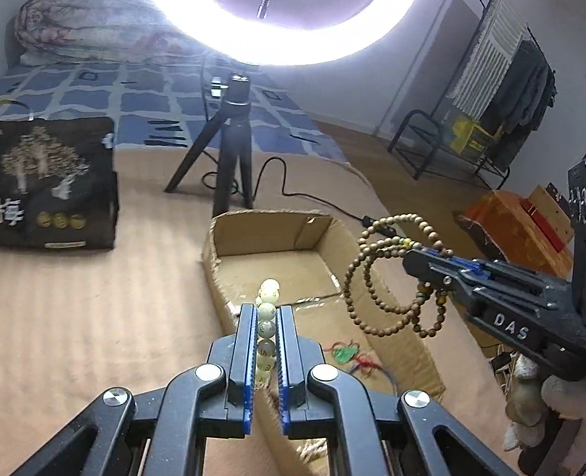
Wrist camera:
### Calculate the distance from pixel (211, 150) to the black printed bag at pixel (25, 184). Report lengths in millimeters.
340

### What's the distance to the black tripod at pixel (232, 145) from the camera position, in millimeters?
301

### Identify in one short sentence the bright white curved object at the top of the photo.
It is a lit ring light.

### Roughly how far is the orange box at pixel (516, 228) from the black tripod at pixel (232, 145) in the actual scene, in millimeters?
1641

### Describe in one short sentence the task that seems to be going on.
Strings of beads are being handled with grippers over a divided box, apparently to sort them.

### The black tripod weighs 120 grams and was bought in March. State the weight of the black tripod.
120 grams

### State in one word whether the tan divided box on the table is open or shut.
Open

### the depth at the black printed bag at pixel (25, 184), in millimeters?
201

